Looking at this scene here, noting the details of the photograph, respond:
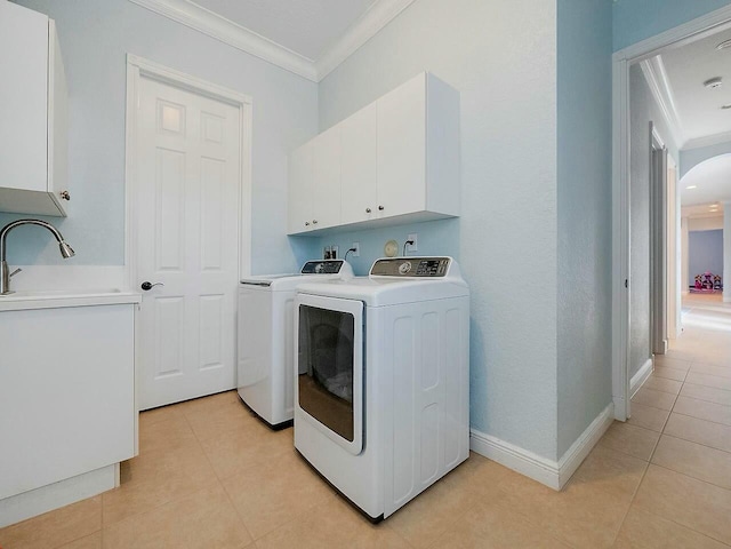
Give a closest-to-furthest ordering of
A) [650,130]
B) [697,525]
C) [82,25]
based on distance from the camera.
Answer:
[697,525]
[82,25]
[650,130]

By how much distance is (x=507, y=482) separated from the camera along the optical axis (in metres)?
1.48

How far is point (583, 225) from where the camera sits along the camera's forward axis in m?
1.67

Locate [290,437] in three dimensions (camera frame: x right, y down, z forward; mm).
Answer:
(-445, 968, 1874)

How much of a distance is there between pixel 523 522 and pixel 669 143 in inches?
190

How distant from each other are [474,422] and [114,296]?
1.91 metres

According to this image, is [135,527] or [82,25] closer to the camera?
[135,527]

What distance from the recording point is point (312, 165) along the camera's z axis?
2.56 metres

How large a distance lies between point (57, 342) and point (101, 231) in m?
1.02

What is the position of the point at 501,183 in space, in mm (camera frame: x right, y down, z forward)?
(712, -474, 1646)

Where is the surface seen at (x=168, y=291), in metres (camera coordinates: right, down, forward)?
(-1.45, 0.12, 2.32)

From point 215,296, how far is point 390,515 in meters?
1.98

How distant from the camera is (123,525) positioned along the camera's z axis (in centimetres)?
122

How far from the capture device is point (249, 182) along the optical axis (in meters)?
2.64

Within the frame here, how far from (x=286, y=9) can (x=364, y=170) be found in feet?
4.56

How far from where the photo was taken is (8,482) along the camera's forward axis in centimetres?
121

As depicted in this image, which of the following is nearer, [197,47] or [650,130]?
[197,47]

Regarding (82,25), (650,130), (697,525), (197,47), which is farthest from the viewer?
(650,130)

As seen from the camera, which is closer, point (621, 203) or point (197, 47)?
point (621, 203)

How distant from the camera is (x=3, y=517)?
3.99ft

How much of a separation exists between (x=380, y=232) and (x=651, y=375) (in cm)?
286

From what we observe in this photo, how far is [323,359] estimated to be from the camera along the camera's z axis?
4.94 feet

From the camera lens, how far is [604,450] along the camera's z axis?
172 centimetres
